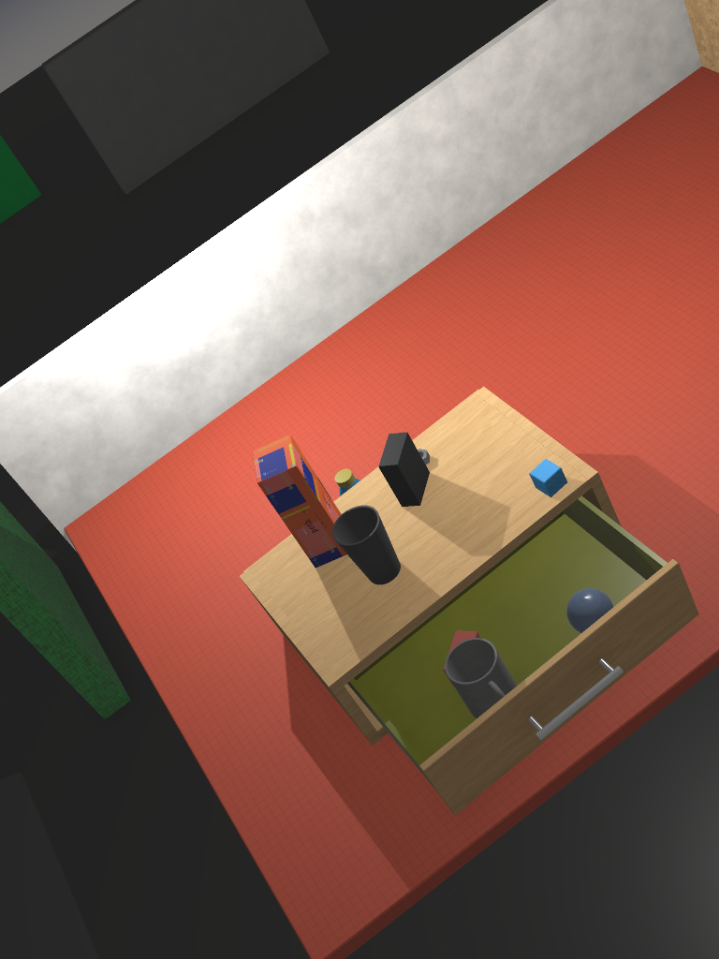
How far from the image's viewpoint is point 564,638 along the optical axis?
1.98 m

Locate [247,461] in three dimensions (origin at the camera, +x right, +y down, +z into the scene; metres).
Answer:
(-0.210, -0.034, 2.575)

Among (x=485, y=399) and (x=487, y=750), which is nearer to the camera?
(x=487, y=750)

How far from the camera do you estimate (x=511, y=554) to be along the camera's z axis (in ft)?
6.96

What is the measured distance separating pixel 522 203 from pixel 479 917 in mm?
1380

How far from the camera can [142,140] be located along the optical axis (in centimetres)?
475.2

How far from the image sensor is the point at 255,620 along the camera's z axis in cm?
228.6

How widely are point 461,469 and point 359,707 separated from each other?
390mm

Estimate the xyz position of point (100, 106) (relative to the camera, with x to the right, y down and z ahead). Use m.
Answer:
(-0.873, -1.259, 4.624)

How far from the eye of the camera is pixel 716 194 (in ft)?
8.33

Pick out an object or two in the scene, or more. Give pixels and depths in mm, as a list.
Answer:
- box (403, 469): 2035 mm
- cup (367, 543): 1926 mm

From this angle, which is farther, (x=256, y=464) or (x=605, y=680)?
(x=256, y=464)

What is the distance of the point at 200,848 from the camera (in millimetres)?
2793

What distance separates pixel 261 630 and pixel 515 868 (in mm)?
668

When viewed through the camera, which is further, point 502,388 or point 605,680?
point 502,388

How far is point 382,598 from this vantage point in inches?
78.02

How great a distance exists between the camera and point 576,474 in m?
1.99

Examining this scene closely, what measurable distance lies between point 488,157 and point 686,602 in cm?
116.1
